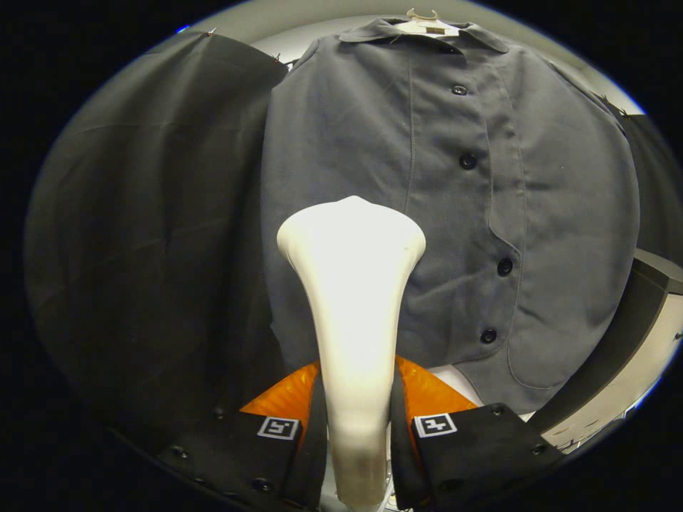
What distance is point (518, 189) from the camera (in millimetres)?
151

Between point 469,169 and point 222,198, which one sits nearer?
point 469,169

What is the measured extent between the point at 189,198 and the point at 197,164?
0.397 feet

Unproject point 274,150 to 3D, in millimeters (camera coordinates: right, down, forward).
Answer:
(-66, -117, 198)

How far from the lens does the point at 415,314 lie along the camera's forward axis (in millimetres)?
199

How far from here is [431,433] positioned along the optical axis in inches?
1.97

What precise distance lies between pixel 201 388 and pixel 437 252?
86.2 cm

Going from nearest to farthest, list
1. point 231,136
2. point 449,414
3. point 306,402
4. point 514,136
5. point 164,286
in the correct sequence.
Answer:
point 449,414
point 306,402
point 514,136
point 164,286
point 231,136

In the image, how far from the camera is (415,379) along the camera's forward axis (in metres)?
0.10

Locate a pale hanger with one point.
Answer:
(426,23)

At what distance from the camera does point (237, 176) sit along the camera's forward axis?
71.9 centimetres

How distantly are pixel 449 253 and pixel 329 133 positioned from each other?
0.17m

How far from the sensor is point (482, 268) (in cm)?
17.8

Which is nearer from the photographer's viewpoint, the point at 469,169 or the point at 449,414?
the point at 449,414

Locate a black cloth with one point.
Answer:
[147, 235]

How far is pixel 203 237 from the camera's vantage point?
0.62m

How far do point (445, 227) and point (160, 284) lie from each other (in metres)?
0.65

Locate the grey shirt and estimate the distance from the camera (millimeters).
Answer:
[453,213], 180 millimeters

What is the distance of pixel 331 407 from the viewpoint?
0.09 metres

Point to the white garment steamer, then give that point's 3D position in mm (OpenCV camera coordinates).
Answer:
[353, 313], at (6, 34, 116)

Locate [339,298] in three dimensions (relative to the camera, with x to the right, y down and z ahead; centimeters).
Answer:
(-0.1, 2.5, 11.9)
